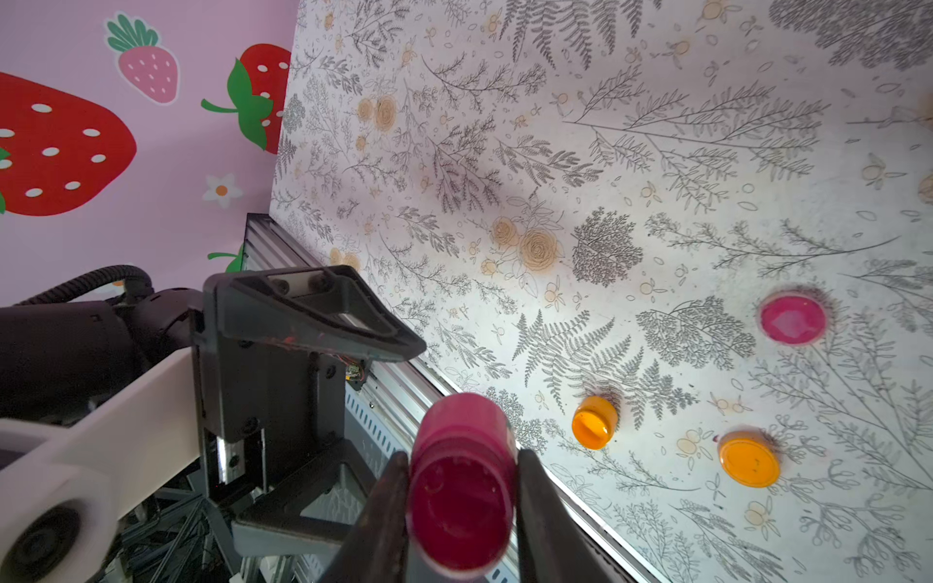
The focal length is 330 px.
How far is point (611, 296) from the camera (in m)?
0.28
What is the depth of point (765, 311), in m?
0.22
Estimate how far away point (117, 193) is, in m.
0.50
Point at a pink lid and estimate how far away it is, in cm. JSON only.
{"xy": [792, 314], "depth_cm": 21.3}
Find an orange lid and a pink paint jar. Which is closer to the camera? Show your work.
Orange lid: at (746, 456), depth ≈ 23.4 cm
Pink paint jar: at (461, 487), depth ≈ 8.4 cm
Comparison: 8.4 < 23.4
Closer: pink paint jar
